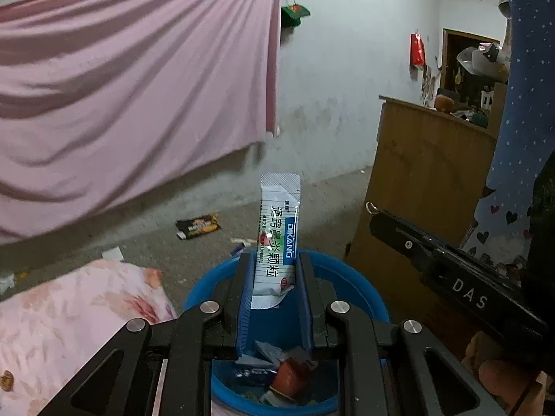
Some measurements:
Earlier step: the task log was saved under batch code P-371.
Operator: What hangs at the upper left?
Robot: It is a large pink cloth.
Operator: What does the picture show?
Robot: A gripper is holding a sachet over a blue bin in a room with a bare floor and a wooden cabinet.
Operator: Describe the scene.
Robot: A black gripper holds a small white sachet above a round blue bin with some rubbish inside. A pink cloth hangs along the wall on the left, and a wooden cabinet stands on the right. A pink floral cloth is at the lower left, and a few scraps lie on the grey floor.
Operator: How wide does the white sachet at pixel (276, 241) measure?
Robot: 20 mm
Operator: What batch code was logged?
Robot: P-371
